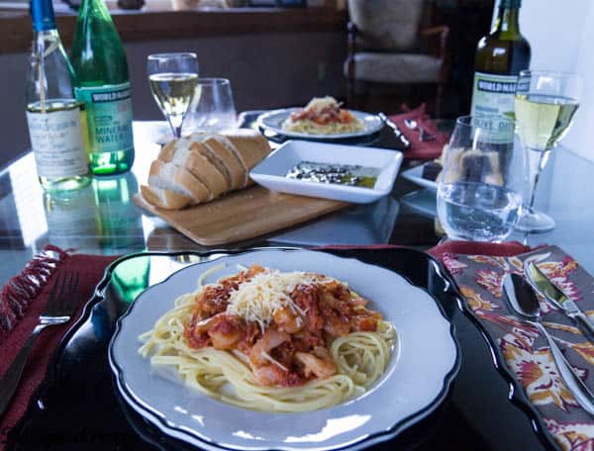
What's the overall length of the white wine glass at x=543, y=130?
19.7 cm.
What's the overall length of the spaghetti pasta at x=273, y=342?
23.0 cm.
What's the overall length of the drinking glass of water at x=480, y=180?
14.0 cm.
What's the overall length of the white rectangular dish at x=331, y=156?
19.9 cm.
Any idea how wide the drinking glass of water at x=480, y=180 is?
9.1 cm.
